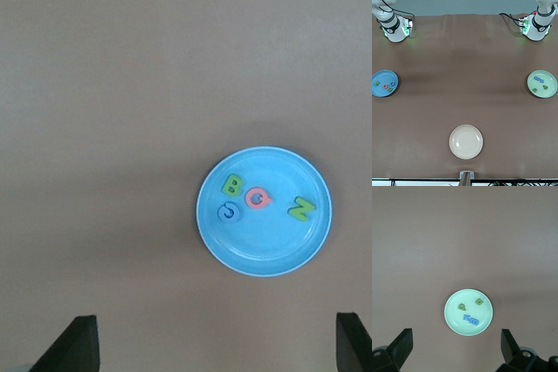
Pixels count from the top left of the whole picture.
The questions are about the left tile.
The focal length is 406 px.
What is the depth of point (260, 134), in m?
0.592
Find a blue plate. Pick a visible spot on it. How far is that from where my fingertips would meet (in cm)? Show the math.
Where the fingertips would meet: pixel (216, 321), depth ≈ 16.4 cm
Blue plate: pixel (267, 255), depth ≈ 62.1 cm
Forward = object depth - fingertip depth = 62.1 - 16.4 = 45.7 cm
Right of the fingertips ≈ 4.8 cm
Down from the fingertips ≈ 6.5 cm
Total distance = √(forward² + right² + down²) = √(45.7² + 4.8² + 6.5²) = 46.4 cm
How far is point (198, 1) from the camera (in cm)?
55.7
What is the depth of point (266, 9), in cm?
55.7
